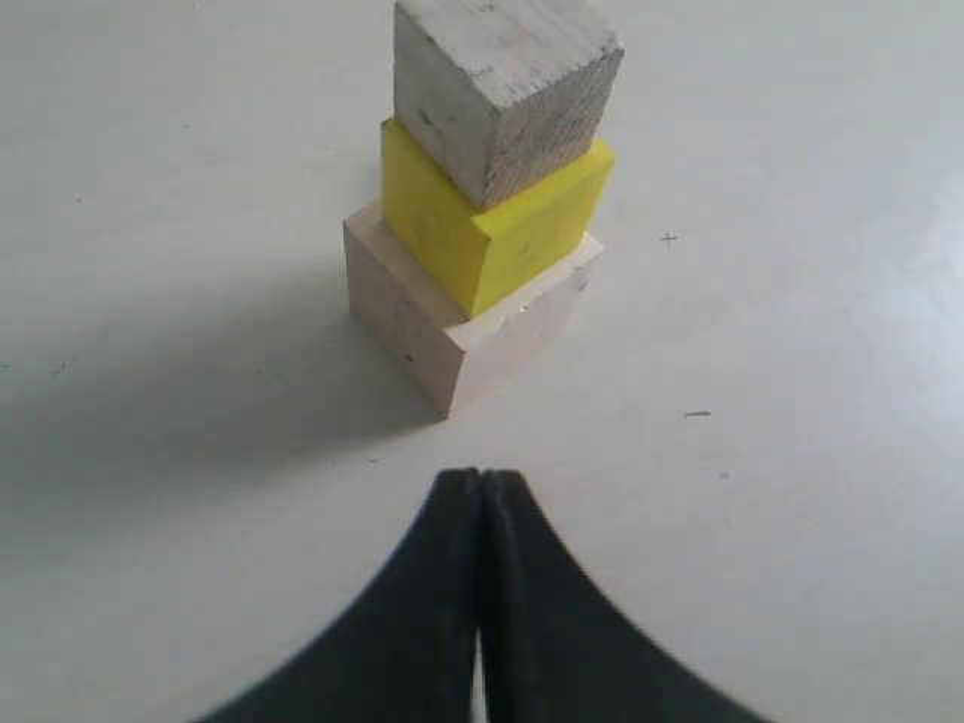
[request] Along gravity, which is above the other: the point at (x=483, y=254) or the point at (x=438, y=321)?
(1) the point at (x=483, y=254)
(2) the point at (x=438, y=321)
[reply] 1
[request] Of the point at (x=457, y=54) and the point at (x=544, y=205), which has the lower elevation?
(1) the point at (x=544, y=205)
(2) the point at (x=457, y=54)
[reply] 1
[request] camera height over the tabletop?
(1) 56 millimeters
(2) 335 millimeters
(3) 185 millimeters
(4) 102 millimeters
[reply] 2
